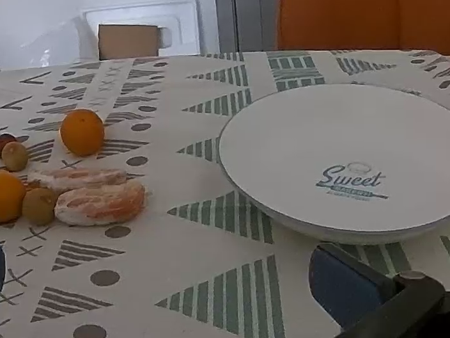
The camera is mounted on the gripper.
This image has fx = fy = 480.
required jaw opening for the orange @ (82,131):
4.1 cm
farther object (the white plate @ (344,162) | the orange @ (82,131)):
the orange
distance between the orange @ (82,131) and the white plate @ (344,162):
23.1 cm
